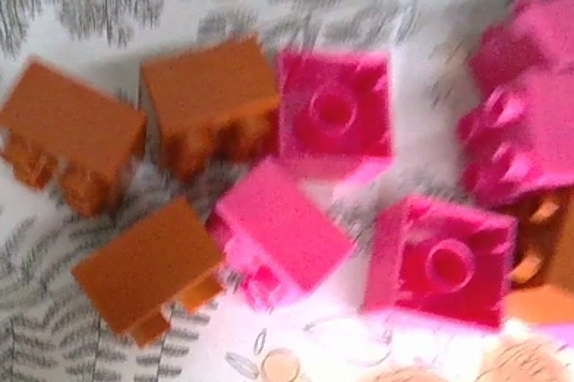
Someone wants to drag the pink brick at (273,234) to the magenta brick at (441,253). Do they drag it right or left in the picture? right
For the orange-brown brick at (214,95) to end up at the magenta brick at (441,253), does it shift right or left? right
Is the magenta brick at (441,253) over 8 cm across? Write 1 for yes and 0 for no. 0
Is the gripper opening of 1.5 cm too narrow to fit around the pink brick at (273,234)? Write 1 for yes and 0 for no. 1
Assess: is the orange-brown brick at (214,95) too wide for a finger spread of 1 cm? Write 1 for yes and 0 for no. 1
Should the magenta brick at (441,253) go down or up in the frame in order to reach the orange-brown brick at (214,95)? up
